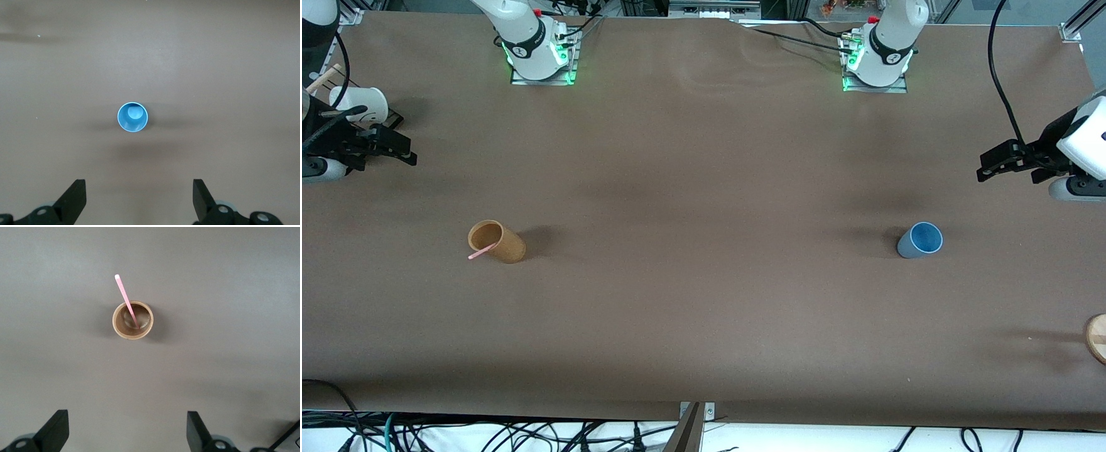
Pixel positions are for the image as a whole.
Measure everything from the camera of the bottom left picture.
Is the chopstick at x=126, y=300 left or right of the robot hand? Left, I think.
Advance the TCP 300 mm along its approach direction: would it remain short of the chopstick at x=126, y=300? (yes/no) No
